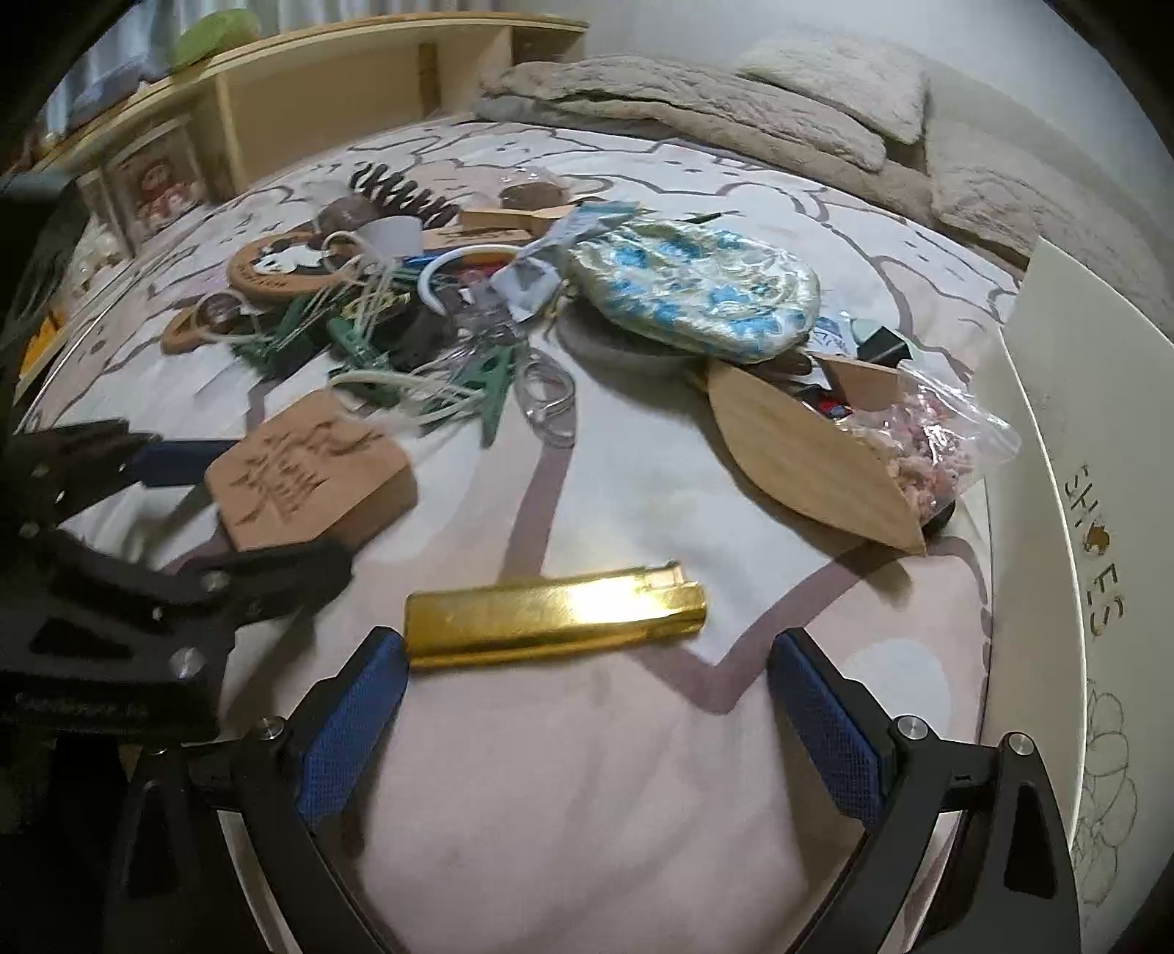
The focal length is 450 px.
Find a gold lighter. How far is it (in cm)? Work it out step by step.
Pixel: (515, 621)
Edges: (550, 579), (559, 655)
Size in the image = √((559 − 550)² + (655 − 579)²) = 77 px
Physical size ≈ 2.0 cm
Distance from the camera = focal length × physical size / size in the image = 450 × 2.0 / 77 = 11.7 cm
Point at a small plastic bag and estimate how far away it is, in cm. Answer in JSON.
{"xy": [935, 442], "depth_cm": 12.6}
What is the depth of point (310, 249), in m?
0.229
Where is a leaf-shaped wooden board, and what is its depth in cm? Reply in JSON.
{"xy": [792, 452], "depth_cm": 13.7}
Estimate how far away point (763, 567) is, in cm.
12.9
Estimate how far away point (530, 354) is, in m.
0.193
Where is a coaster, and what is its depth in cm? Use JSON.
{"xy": [312, 472], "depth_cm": 12.9}
